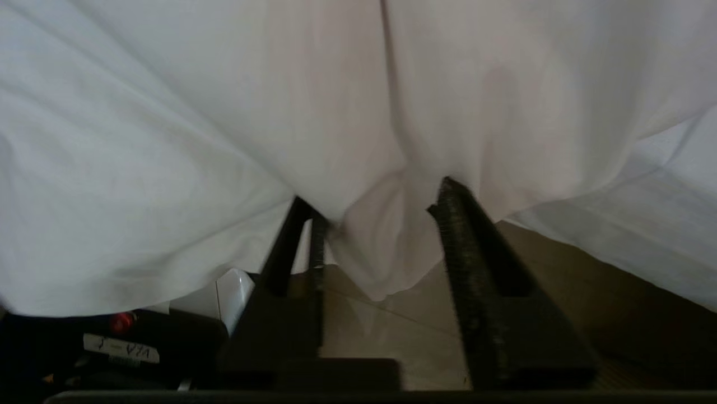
the point at column 669, row 173 vs the point at column 629, row 209 farther: point at column 629, row 209
lens-to-point at column 597, row 222 distance (mm): 257
camera-to-point at column 222, row 316 distance (mm): 440
distance the point at column 669, row 173 to the point at column 629, row 209 (mm): 41
the point at column 600, row 226 range from camera (mm): 265
the point at column 222, row 316 → the point at column 597, row 222 length (mm): 406
the point at column 669, row 237 distance from viewpoint (mm): 231
